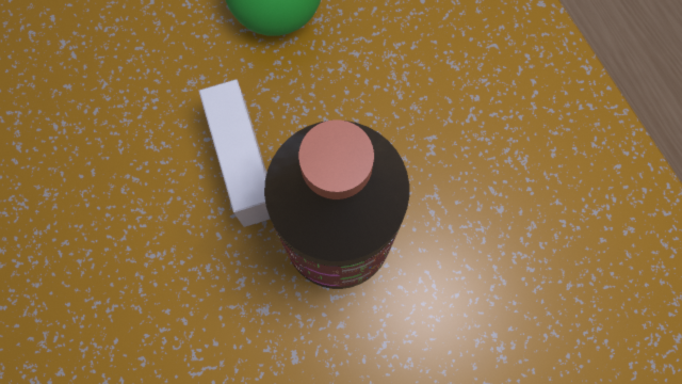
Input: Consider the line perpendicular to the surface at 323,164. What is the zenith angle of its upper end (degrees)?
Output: 0
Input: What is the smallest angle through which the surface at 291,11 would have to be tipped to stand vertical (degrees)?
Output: 24
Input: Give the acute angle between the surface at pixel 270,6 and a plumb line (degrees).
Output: 35
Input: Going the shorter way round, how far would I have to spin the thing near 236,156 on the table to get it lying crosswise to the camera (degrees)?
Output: 72
